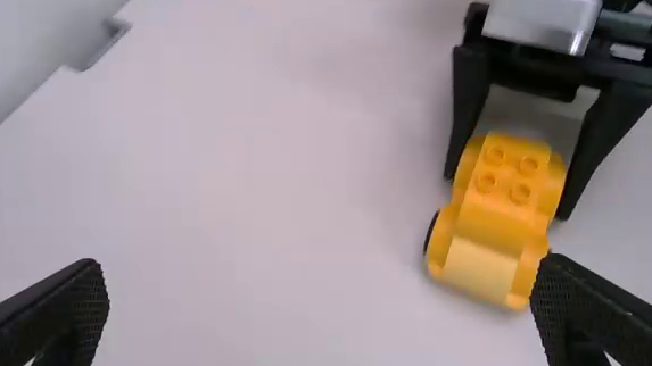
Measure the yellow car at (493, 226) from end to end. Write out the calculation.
Actual size ~ 8.8 cm
Opposite edges: (468, 293), (527, 139)
Apparent size = sqrt((527 - 468)**2 + (293 - 139)**2) = 165 px
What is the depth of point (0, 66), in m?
0.38
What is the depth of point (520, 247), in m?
0.21
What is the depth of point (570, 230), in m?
0.26
